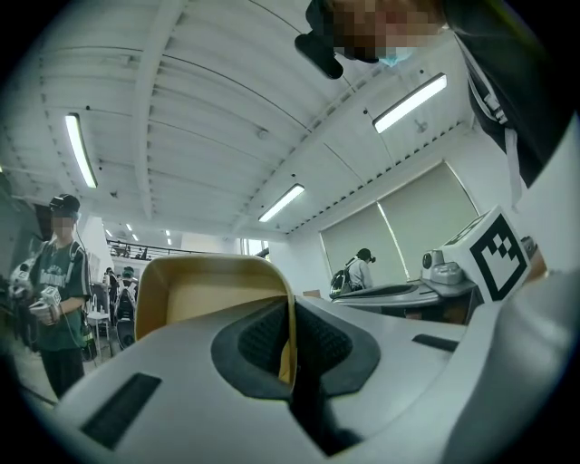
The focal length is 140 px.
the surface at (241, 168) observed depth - 219 cm
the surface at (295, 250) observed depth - 487 cm
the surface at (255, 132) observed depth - 167 cm
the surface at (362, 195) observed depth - 345 cm
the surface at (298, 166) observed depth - 242 cm
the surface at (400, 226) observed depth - 294 cm
